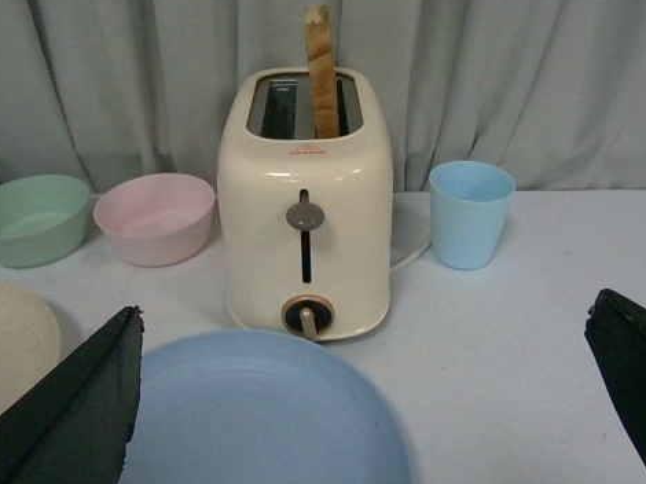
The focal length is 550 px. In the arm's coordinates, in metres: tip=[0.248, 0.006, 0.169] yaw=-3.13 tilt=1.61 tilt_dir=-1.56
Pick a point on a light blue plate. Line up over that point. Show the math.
Light blue plate: pixel (259, 429)
Where the gripper would land: below the image
Gap right in the image ~ -0.042 m
Gap up in the image ~ 0.168 m
Image right, in the arm's axes = (cos(yaw), sin(yaw)) = (cos(-3.13), sin(-3.13)) = (-1.000, -0.012)
Image up, in the arm's axes = (-sin(yaw), cos(yaw)) = (0.012, -1.000)
Move = gap right * image right + gap up * image up = -0.042 * (-1.000, -0.012) + 0.168 * (0.012, -1.000) = (0.044, -0.167) m
Target = tip + move = (0.248, 0.006) + (0.044, -0.167) = (0.292, -0.161) m
Length of the move = sqrt(0.044**2 + (-0.167)**2) = 0.173 m
Already lined up (within 0.02 m)? 0.173 >= 0.02, so no
